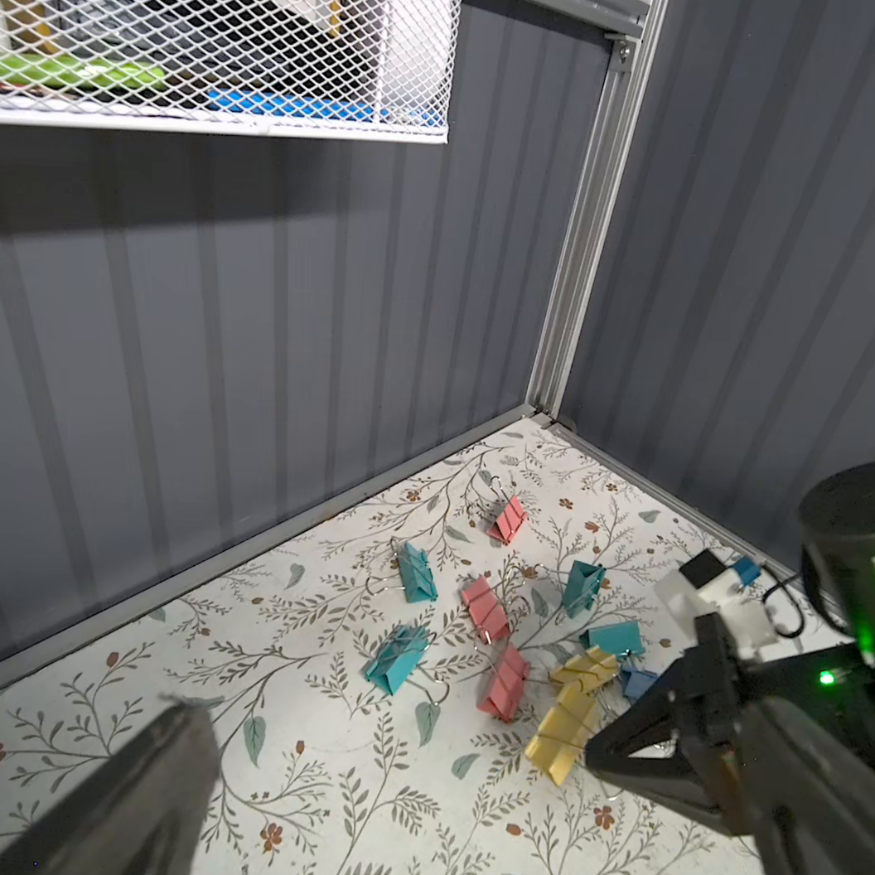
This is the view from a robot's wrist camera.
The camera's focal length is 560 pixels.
Prompt: If the picture were mirrored horizontally, on which side of the teal binder clip near (582, 586) would the blue clip near (400, 651) show up, left or right?
Response: right

Prompt: After a horizontal flip of this photo, the gripper would be on which side of the pale yellow binder clip near (566, 727): left or right?
Response: right

Prompt: If the robot's leftward approach in the camera view was meant to end in line with the pale yellow binder clip near (566, 727), which error did it make, overshot or stopped short?
Response: overshot

Prompt: Is the list [the blue clip near (400, 651), the teal binder clip near (582, 586)] already sorted by image x from largest to smallest, with x growing rightward?
Response: no

Prompt: If the image is read out row by row starting from the top, is the teal binder clip near (582, 586) reached before the pale yellow binder clip near (566, 727)?
Response: yes

